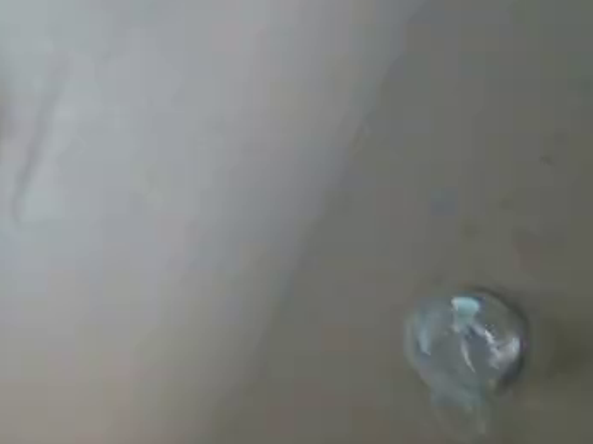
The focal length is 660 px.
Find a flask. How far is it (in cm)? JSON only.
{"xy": [463, 340], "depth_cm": 52.1}
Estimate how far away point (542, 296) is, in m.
0.496
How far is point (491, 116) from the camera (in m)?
0.487
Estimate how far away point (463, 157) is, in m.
0.498
